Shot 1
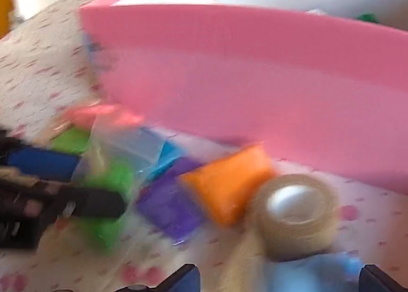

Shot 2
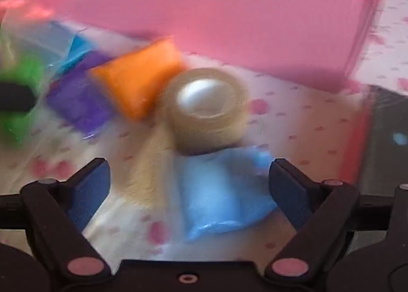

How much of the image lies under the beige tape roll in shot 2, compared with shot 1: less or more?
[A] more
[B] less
A
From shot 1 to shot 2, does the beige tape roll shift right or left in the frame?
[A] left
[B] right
A
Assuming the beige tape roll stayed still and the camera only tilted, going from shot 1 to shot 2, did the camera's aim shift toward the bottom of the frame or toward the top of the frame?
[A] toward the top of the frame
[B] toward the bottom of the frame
B
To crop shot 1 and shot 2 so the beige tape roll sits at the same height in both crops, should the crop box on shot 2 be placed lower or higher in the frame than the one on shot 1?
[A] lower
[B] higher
B
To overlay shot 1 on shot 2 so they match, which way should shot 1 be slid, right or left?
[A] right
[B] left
B
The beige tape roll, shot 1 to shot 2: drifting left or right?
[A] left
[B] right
A
